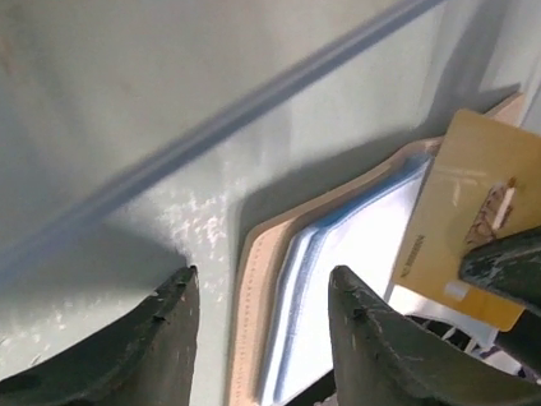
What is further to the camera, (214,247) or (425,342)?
(214,247)

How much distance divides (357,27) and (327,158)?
0.132 feet

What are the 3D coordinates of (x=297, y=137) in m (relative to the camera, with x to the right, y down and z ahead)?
(0.007, -0.018, 0.152)

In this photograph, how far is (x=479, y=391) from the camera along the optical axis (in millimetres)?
67

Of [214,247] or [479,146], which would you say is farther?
[479,146]

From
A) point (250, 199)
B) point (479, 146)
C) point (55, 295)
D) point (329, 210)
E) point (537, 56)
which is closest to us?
point (55, 295)

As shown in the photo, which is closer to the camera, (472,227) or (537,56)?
(472,227)

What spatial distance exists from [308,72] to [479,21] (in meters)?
0.08

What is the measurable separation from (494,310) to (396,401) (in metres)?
0.16

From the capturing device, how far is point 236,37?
0.12 meters

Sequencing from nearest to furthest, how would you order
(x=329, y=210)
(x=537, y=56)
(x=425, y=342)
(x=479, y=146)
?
(x=425, y=342) < (x=329, y=210) < (x=479, y=146) < (x=537, y=56)

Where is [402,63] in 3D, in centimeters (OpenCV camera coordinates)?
(4.0, -4.2, 16.7)

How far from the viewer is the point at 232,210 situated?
149 mm

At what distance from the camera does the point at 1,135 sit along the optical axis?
0.309 ft

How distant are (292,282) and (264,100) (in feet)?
0.21

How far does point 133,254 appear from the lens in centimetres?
13.2

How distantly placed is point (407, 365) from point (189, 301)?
76 mm

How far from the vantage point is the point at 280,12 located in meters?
0.12

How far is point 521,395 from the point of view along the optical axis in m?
0.06

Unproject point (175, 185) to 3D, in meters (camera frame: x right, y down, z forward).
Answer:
(-0.022, -0.004, 0.130)

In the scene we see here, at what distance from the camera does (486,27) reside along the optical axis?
7.59 inches

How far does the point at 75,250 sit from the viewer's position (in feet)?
0.39
